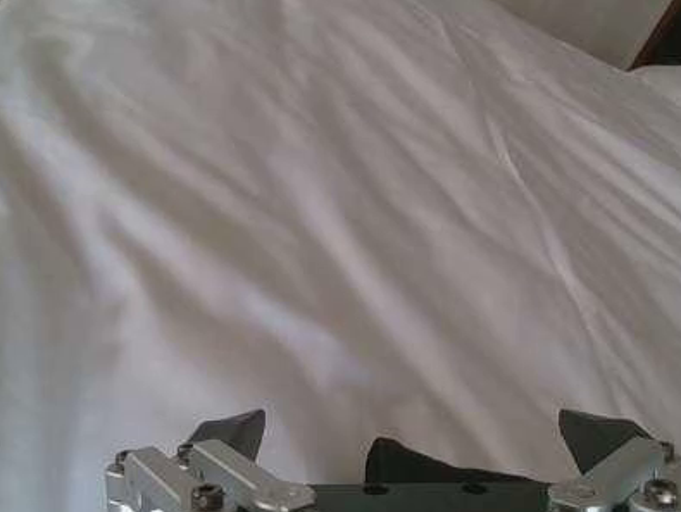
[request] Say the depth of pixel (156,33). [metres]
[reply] 0.531 m
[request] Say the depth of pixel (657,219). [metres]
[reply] 0.657 m
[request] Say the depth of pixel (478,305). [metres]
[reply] 0.392 m
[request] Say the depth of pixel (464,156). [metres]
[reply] 0.575 m
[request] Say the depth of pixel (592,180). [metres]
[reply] 0.678 m
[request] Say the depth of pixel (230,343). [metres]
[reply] 0.277 m
